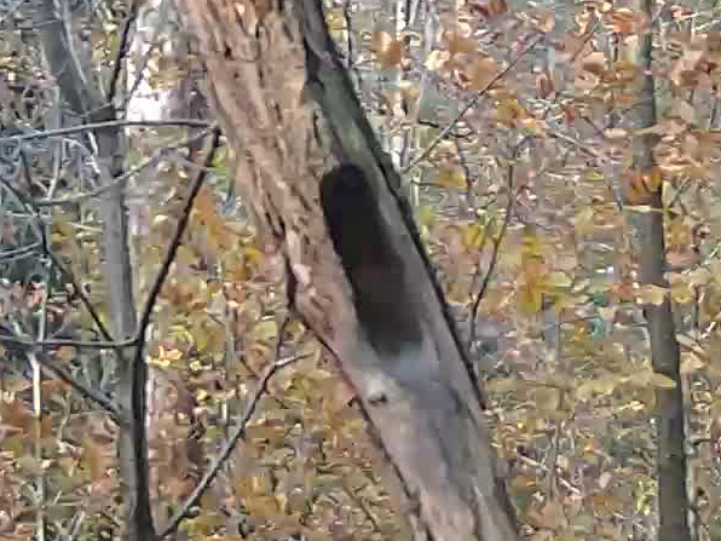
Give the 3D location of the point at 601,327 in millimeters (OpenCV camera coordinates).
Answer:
(889, 210, 6680)

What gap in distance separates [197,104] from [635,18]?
1569 mm

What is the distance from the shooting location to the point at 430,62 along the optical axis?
19.2 ft

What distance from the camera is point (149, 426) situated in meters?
5.53

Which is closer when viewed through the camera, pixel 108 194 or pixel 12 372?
pixel 108 194

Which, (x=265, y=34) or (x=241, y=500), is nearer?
(x=265, y=34)

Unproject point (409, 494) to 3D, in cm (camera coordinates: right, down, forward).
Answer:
(8, 36, 295)

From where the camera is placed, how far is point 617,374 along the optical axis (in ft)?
20.3

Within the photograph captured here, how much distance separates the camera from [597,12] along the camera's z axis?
6.00 meters

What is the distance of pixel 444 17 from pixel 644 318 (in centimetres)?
137

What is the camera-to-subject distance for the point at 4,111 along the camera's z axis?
4.85 metres

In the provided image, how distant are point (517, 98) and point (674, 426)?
1.58m

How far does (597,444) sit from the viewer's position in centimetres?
705

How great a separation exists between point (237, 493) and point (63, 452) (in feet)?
2.09

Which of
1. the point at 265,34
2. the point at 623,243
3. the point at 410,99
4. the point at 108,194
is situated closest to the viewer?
the point at 265,34

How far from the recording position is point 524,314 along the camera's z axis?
19.1 feet

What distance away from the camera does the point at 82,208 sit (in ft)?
20.0

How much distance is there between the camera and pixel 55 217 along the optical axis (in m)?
5.78

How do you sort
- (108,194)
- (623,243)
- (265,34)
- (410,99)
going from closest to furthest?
(265,34) → (108,194) → (410,99) → (623,243)

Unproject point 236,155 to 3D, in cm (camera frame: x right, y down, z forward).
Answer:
(-20, -18, 294)

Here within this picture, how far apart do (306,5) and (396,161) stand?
2924mm

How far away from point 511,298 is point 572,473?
1439mm
